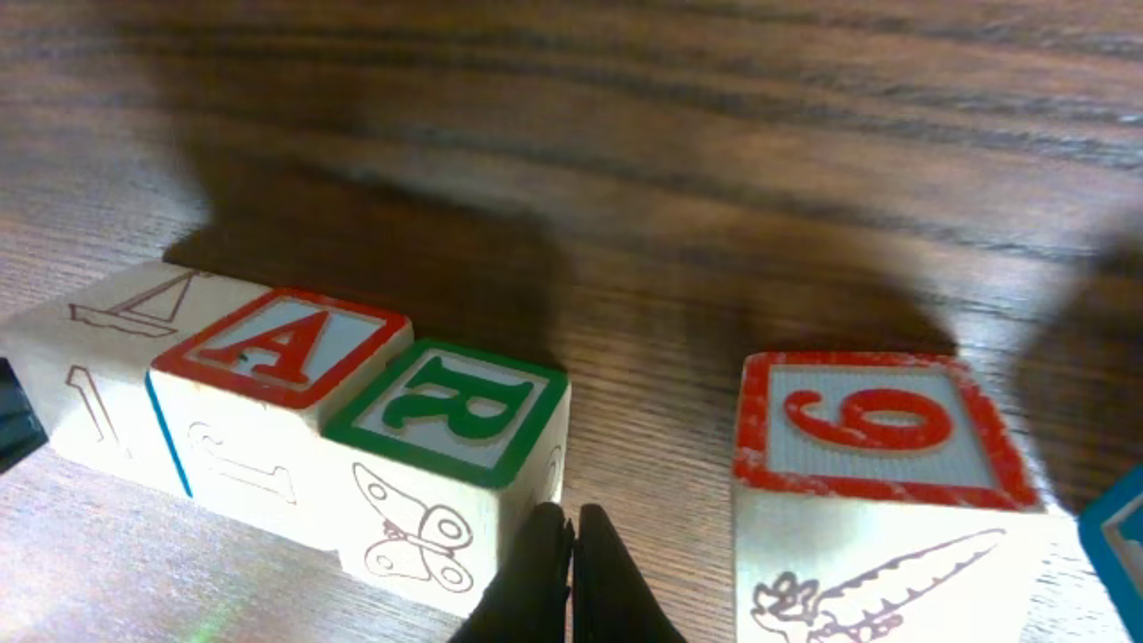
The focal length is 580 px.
Operator: To keep the green-edged block at <450, 417> from colliding with the numeral block at <256, 381>, which sideways direction in the image should it not be moved, left or right?
Robot: left
Operator: If the camera photo were rotated 180 degrees, which side of the numeral block at <256, 381> would the green-edged block at <450, 417> appear on: right or left?
Robot: left
